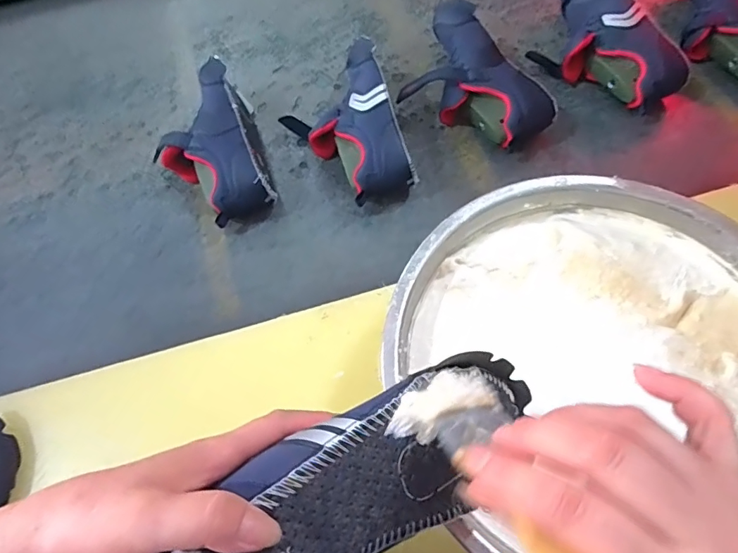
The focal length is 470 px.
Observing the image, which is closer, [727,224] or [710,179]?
[727,224]

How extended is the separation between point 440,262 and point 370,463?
21.8 cm

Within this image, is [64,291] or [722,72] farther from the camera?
[722,72]

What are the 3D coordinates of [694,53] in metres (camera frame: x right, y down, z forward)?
(0.469, -0.322, 0.675)

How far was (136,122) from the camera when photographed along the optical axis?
0.686 m

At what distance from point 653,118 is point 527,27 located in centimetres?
24.9

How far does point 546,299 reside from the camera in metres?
0.417

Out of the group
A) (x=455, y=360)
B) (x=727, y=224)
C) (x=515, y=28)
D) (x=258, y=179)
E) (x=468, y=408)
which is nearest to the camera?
(x=468, y=408)

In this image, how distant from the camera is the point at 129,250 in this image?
0.592 meters

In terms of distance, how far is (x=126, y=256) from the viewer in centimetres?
59.0

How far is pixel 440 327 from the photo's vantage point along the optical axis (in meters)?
0.408

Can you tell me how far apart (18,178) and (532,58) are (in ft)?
2.422

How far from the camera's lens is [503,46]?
0.729m

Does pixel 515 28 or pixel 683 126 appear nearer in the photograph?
pixel 683 126

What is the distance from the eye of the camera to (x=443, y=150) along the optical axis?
632 mm

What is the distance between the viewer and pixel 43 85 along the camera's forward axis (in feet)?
2.430

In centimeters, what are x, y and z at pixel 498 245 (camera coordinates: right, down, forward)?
(12.1, -2.9, 43.6)

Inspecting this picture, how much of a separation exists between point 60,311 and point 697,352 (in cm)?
65.5

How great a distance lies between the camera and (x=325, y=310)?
48.8 cm

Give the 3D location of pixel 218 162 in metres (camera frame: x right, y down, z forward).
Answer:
(-0.180, -0.136, 0.561)

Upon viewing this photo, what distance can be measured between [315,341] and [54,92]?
61.7 centimetres

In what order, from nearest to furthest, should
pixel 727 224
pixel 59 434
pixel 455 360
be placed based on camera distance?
1. pixel 455 360
2. pixel 727 224
3. pixel 59 434

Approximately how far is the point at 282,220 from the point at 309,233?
0.044 meters
